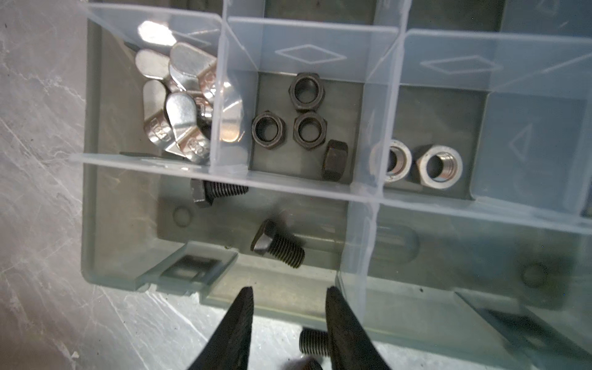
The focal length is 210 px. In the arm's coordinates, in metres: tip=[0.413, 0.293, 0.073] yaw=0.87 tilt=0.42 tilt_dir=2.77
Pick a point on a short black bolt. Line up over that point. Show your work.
Short black bolt: at (270, 242)
Going straight down, the gripper lands at: (296, 254)
Error right in the picture ≈ -0.015 m
Error up in the picture ≈ 0.011 m
Picture right, in the arm's axes = (cos(yaw), sin(yaw)) = (cos(0.87), sin(0.87)) = (0.645, 0.764)
Picture up, in the arm's axes = (-sin(yaw), cos(yaw)) = (-0.764, 0.645)
Move = error right × picture right + error up × picture up = -0.015 × (0.645, 0.764) + 0.011 × (-0.764, 0.645) = (-0.018, -0.004) m
Goal = tip + move = (0.413, 0.293) + (-0.018, -0.004) = (0.395, 0.289) m
Length of the move = √((-0.018)² + (-0.004)²) = 0.018 m
Already lined up (within 0.02 m)? 0.018 < 0.02, so yes
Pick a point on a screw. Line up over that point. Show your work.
Screw: at (313, 343)
Going straight down, the gripper lands at: (296, 254)
Error right in the picture ≈ 0.012 m
Error up in the picture ≈ -0.058 m
Picture right, in the arm's axes = (cos(yaw), sin(yaw)) = (cos(0.87), sin(0.87)) = (0.645, 0.764)
Picture up, in the arm's axes = (-sin(yaw), cos(yaw)) = (-0.764, 0.645)
Move = error right × picture right + error up × picture up = 0.012 × (0.645, 0.764) + (-0.058) × (-0.764, 0.645) = (0.052, -0.028) m
Goal = tip + move = (0.413, 0.293) + (0.052, -0.028) = (0.465, 0.265) m
Length of the move = √(0.052² + (-0.028)²) = 0.059 m
Already lined up (within 0.02 m)? 0.059 ≥ 0.02, so no
